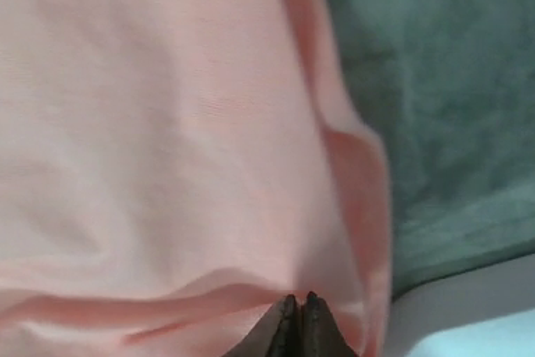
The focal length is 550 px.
Q: Which way is the pink cloth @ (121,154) from the fingertips, left or right, and how far?
(A) left 4.1 cm
(B) right 4.1 cm
A: (A) left 4.1 cm
Q: Along the viewing direction, how far away is the pink cloth?
(A) 12.7 cm
(B) 27.9 cm
A: (A) 12.7 cm
